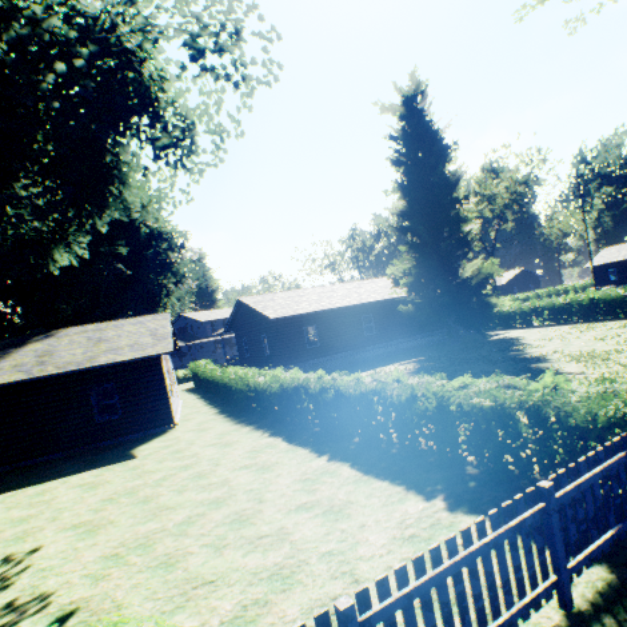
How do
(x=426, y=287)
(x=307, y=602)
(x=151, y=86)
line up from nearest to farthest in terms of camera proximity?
(x=307, y=602), (x=151, y=86), (x=426, y=287)

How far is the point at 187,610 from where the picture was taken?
587 centimetres

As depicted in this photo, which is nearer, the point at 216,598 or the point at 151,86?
the point at 216,598

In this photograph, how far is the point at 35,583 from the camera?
779cm

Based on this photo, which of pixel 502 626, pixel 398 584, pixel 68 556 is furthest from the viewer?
pixel 68 556

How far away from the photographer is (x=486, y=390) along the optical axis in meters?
7.34

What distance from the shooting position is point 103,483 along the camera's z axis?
13506 millimetres

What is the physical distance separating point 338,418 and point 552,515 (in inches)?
363

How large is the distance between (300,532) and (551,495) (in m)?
4.59

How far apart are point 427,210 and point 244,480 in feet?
88.6

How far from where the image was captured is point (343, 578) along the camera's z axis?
5710mm

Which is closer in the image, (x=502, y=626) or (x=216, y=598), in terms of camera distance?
(x=502, y=626)

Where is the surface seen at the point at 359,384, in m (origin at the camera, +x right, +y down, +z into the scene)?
(1.27, 1.92, 11.18)

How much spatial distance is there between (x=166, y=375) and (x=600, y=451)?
19376 millimetres

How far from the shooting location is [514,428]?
6836 millimetres

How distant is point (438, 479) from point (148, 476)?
903cm

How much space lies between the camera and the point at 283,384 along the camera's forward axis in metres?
16.3

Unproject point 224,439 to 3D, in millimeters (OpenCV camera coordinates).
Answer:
(-3192, 4710, 16013)

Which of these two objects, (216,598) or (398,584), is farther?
(216,598)

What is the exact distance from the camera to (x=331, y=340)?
31.7 meters

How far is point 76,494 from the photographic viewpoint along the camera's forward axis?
12965 millimetres

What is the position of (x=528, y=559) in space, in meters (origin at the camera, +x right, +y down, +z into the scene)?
(2.23, 2.55, 4.06)

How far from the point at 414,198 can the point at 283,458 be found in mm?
24744
